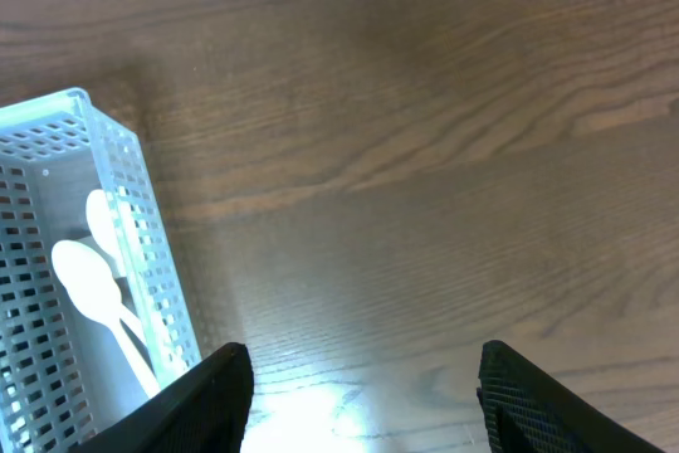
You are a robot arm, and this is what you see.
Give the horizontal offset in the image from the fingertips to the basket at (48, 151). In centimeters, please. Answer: left by 27.8 centimeters
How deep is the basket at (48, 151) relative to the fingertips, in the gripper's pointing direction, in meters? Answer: 0.280 meters
